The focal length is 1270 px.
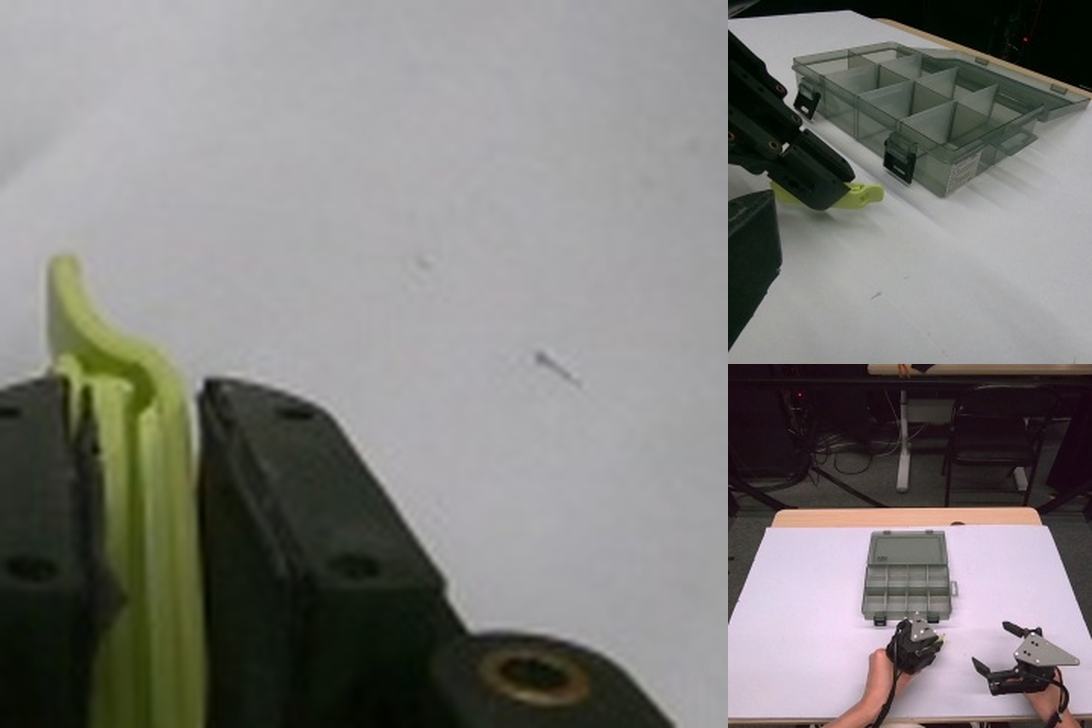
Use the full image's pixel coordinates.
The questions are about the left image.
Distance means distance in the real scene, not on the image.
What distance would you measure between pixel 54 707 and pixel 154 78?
107 mm

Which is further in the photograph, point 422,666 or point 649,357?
point 649,357

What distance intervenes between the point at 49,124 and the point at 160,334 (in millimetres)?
34

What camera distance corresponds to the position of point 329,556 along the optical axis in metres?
0.080

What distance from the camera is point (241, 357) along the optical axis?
0.142m

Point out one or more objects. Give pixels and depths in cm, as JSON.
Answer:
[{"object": "thin lime-green plastic clip", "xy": [137, 666], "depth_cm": 9.0}]

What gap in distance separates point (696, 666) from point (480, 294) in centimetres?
4.8

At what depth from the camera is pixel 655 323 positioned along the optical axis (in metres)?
0.159

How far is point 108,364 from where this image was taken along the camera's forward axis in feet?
0.327

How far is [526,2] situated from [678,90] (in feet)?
0.077

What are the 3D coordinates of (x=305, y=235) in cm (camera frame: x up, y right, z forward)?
(1.5, -0.8, 15.4)

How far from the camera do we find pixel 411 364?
0.483 feet

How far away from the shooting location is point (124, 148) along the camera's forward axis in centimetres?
15.6

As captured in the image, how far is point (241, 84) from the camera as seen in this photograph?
166 mm

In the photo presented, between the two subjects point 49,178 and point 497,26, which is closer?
point 49,178

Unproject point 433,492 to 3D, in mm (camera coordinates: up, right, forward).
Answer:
(-14, 7, 138)

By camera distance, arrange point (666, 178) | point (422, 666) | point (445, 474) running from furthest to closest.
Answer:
point (666, 178) → point (445, 474) → point (422, 666)

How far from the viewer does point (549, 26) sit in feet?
0.610
